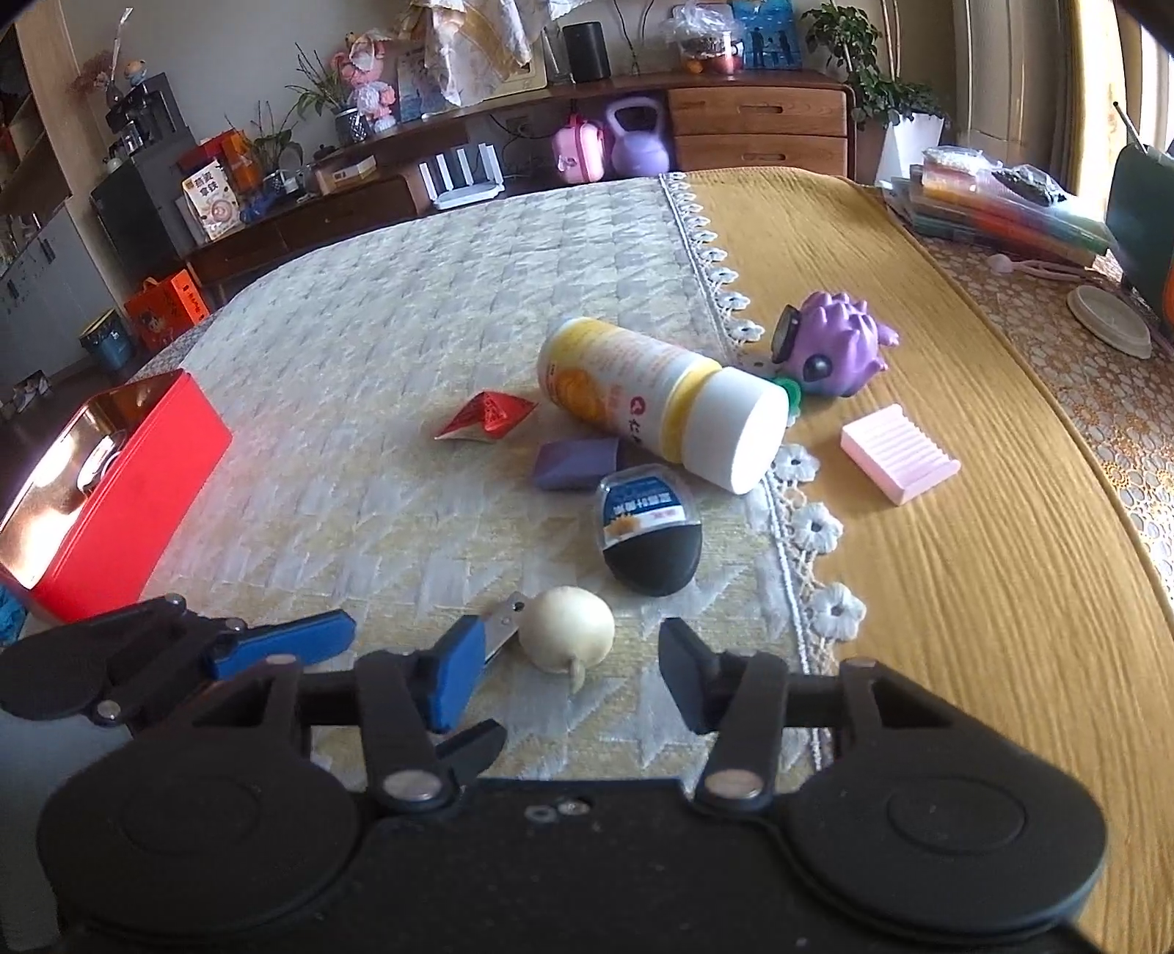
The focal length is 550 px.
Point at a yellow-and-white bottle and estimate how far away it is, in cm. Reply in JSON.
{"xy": [661, 401], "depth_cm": 20.2}
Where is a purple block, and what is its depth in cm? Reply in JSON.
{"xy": [577, 463], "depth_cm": 22.3}
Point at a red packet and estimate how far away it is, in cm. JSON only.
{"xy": [489, 417], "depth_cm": 24.5}
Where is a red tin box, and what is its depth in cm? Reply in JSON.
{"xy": [111, 485], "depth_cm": 22.9}
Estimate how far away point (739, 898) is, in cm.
4.0
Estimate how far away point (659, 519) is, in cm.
19.4
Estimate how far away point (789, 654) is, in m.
0.17
